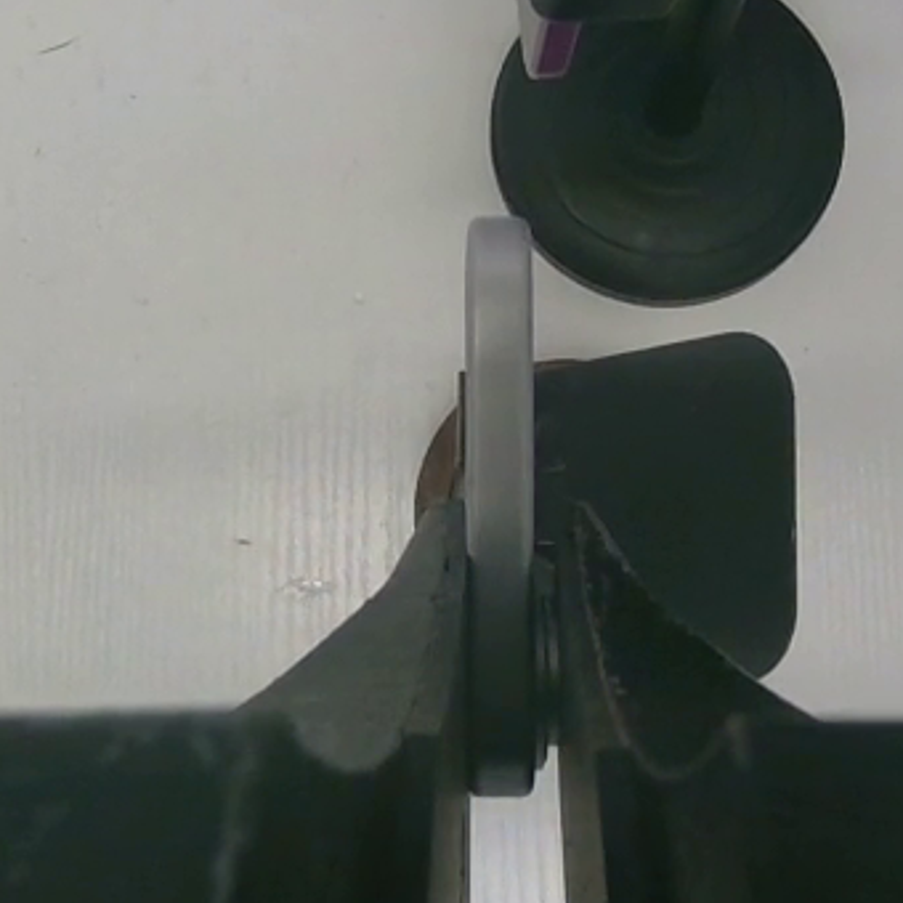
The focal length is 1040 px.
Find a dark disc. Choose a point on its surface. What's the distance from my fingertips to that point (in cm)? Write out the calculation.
Where the fingertips would meet: pixel (517, 529), depth ~ 14.9 cm
Dark disc: pixel (649, 219), depth ~ 32.0 cm
Forward = object depth - fingertip depth = 32.0 - 14.9 = 17.1 cm
Right of the fingertips ~ 3.9 cm
Down from the fingertips ~ -7.6 cm
Distance = sqrt(forward**2 + right**2 + down**2) = sqrt(17.1**2 + 3.9**2 + (-7.6)**2) = 19.1 cm
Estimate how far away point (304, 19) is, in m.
0.339
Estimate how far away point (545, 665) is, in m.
0.113
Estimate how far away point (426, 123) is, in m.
0.335
